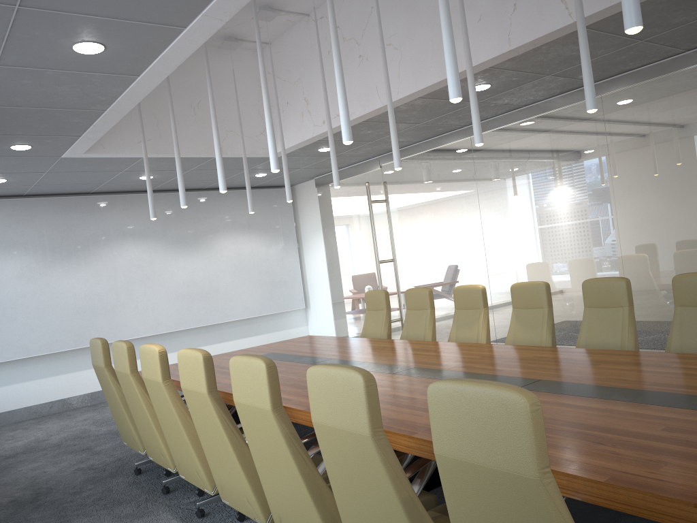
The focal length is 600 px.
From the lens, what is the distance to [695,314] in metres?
4.66

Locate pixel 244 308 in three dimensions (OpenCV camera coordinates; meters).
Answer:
(-1.99, 0.89, 11.55)

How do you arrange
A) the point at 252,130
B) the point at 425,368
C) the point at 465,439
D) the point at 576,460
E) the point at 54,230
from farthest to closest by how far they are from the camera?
1. the point at 54,230
2. the point at 252,130
3. the point at 425,368
4. the point at 576,460
5. the point at 465,439

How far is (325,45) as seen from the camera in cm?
746

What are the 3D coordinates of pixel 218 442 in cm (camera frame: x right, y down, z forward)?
(-82, 114, 382)

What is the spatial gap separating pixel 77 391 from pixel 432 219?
252 inches

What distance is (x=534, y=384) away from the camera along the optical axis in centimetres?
389

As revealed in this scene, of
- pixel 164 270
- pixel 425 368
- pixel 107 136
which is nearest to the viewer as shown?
pixel 425 368

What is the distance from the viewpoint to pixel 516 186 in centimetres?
802

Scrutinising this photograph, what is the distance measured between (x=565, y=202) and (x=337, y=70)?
4.41 meters

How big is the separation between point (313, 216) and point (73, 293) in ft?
15.1

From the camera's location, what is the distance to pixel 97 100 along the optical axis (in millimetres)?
5271

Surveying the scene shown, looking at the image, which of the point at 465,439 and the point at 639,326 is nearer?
the point at 465,439

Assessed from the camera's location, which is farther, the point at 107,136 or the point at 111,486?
the point at 107,136

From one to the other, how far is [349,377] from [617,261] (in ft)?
18.2

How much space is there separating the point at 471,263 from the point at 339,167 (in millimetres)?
3278

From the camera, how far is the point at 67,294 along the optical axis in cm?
972

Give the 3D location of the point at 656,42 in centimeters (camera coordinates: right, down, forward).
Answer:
(290, -206, 568)

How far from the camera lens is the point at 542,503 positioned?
1.77 metres

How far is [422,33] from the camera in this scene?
6.13m

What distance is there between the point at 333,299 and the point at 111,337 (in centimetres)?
405

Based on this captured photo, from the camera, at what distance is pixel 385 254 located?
10324 mm
